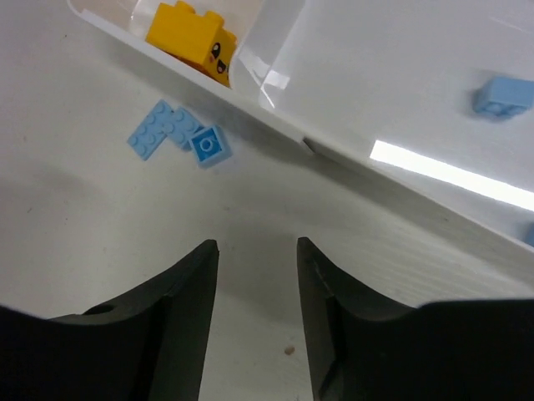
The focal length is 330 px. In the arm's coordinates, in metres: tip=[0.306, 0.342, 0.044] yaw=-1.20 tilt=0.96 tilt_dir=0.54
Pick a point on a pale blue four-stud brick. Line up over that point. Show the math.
Pale blue four-stud brick: pixel (505, 98)
Spot straight below the gripper: (268, 243)
Offset right in the image ≈ 0.100 m
Offset up in the image ≈ 0.056 m
Image right, in the arm's axes = (cos(yaw), sin(yaw)) = (cos(-1.20), sin(-1.20)) = (0.362, -0.932)
Image up, in the arm's axes = (-sin(yaw), cos(yaw)) = (0.932, 0.362)
Move = offset right * image right + offset up * image up = 0.100 * (0.362, -0.932) + 0.056 * (0.932, 0.362) = (0.088, -0.073) m
Goal = tip + move = (0.306, 0.342) + (0.088, -0.073) = (0.394, 0.269) m
Distance to move = sqrt(0.088^2 + (-0.073)^2) = 0.114 m
Lined up to begin with (within 0.02 m)? 0.114 >= 0.02, so no
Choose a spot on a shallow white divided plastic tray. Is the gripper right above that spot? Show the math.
Shallow white divided plastic tray: pixel (371, 81)
Spot straight below the gripper: (268, 243)
Offset right in the image ≈ 0.053 m
Offset up in the image ≈ 0.075 m
Image right, in the arm's axes = (cos(yaw), sin(yaw)) = (cos(-1.20), sin(-1.20)) = (0.362, -0.932)
Image up, in the arm's axes = (-sin(yaw), cos(yaw)) = (0.932, 0.362)
Move = offset right * image right + offset up * image up = 0.053 * (0.362, -0.932) + 0.075 * (0.932, 0.362) = (0.089, -0.022) m
Goal = tip + move = (0.306, 0.342) + (0.089, -0.022) = (0.395, 0.320) m
Distance to move = sqrt(0.089^2 + (-0.022)^2) = 0.092 m
Lined up (within 0.02 m)? 0.092 >= 0.02, so no
